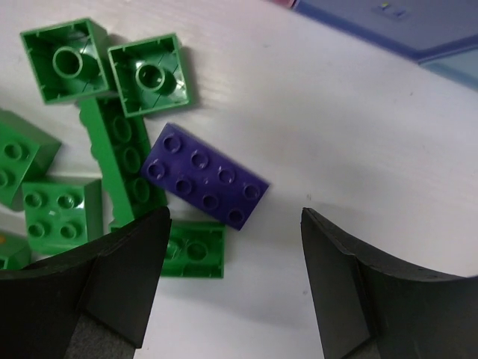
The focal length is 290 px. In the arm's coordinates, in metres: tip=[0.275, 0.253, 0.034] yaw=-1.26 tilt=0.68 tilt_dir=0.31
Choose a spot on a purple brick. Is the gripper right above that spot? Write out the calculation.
Purple brick: pixel (203, 177)
Where the gripper would land: (234, 211)
Offset right in the picture ≈ -0.015 m
Offset up in the picture ≈ 0.018 m
Picture right, in the arm's axes = (cos(yaw), sin(yaw)) = (cos(-1.26), sin(-1.26)) = (0.306, -0.952)
Picture up, in the arm's axes = (-sin(yaw), cos(yaw)) = (0.952, 0.306)
Move = offset right × picture right + offset up × picture up = -0.015 × (0.306, -0.952) + 0.018 × (0.952, 0.306) = (0.013, 0.020) m
Goal = tip + move = (0.275, 0.253) + (0.013, 0.020) = (0.288, 0.273) m
Length of the move = √(0.013² + 0.020²) = 0.024 m
Lined up (within 0.02 m)? 0.024 ≥ 0.02, so no
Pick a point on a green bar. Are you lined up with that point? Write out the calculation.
Green bar: pixel (120, 160)
Where the gripper would land: (234, 211)
Offset right in the picture ≈ -0.053 m
Offset up in the picture ≈ 0.028 m
Picture right, in the arm's axes = (cos(yaw), sin(yaw)) = (cos(-1.26), sin(-1.26)) = (0.306, -0.952)
Picture up, in the arm's axes = (-sin(yaw), cos(yaw)) = (0.952, 0.306)
Move = offset right × picture right + offset up × picture up = -0.053 × (0.306, -0.952) + 0.028 × (0.952, 0.306) = (0.010, 0.059) m
Goal = tip + move = (0.275, 0.253) + (0.010, 0.059) = (0.285, 0.312) m
Length of the move = √(0.010² + 0.059²) = 0.060 m
Lined up (within 0.02 m)? 0.060 ≥ 0.02, so no
